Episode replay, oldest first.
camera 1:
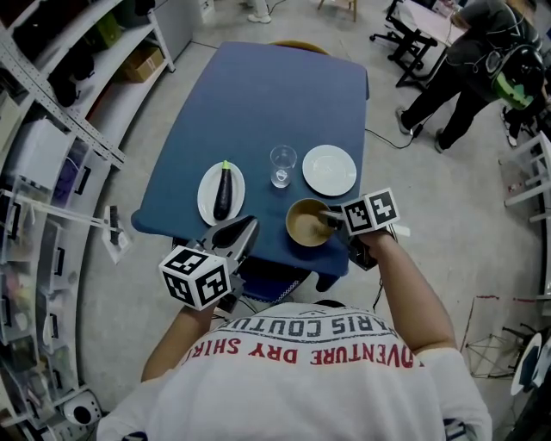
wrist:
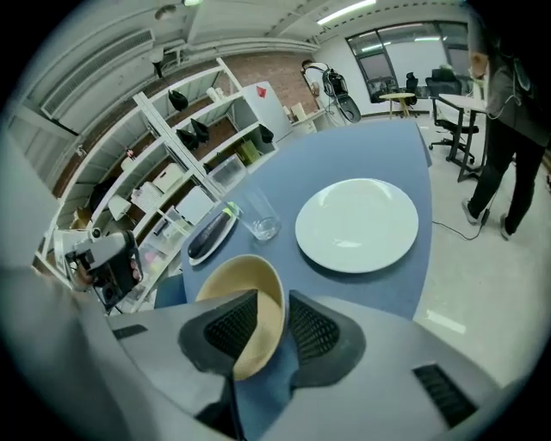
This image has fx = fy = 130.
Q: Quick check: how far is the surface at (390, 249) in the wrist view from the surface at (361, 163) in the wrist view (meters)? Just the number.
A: 0.206
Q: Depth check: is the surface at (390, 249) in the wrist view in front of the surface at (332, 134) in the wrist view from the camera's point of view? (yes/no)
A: yes
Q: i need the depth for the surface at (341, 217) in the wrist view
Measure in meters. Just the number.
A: 0.158
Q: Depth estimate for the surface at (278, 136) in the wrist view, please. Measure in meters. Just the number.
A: 1.582
